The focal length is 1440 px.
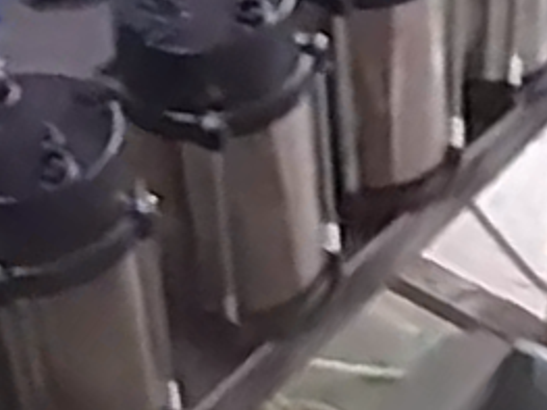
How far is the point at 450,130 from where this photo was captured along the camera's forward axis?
3.470ft

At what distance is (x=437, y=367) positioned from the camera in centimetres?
95.5

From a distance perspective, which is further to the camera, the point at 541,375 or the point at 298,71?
the point at 541,375

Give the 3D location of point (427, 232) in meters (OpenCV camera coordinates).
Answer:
(0.117, 0.021, 1.100)

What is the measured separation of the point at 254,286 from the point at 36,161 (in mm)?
231

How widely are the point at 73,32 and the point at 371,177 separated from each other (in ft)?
1.367

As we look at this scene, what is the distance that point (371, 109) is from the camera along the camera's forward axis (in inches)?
39.95

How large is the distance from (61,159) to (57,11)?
0.599 meters

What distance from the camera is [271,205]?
2.982ft

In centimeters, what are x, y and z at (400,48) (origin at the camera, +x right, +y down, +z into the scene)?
(8.8, -10.8, 99.8)

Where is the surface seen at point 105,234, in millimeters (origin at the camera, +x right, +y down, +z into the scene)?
(-92, 16, 784)

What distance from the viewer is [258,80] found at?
851 millimetres

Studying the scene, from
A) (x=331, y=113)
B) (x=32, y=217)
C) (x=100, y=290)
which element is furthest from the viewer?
(x=331, y=113)

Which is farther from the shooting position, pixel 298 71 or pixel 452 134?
pixel 452 134

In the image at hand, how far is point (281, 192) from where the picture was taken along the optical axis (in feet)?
2.970

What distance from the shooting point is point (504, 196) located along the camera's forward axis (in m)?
2.108

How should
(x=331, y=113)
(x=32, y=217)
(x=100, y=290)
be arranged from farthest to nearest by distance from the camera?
(x=331, y=113) > (x=100, y=290) > (x=32, y=217)

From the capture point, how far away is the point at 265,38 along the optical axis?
33.04 inches

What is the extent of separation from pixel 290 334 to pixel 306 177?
0.409ft

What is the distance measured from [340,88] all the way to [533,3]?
19.9cm

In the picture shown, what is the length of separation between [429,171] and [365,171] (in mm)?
55

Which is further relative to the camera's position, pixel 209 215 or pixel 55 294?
pixel 209 215

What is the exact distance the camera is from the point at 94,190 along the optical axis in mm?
763
